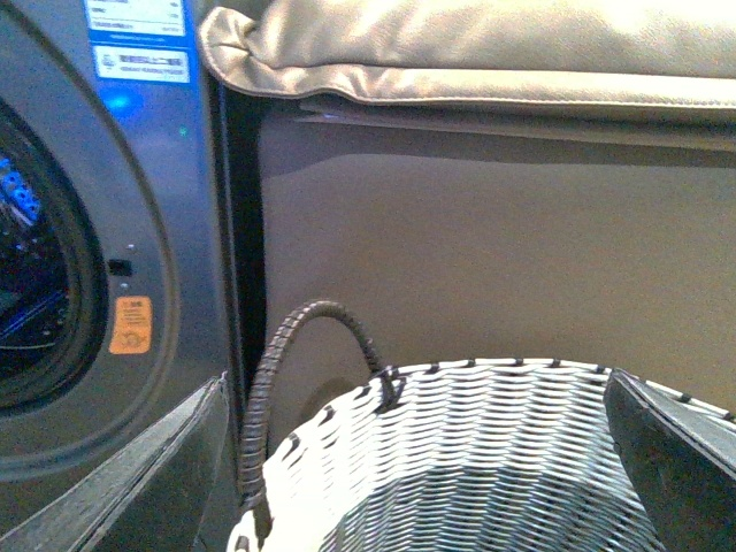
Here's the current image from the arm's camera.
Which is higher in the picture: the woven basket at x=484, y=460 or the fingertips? the fingertips
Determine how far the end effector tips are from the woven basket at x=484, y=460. approx 373 mm
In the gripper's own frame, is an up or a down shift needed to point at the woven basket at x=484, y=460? down
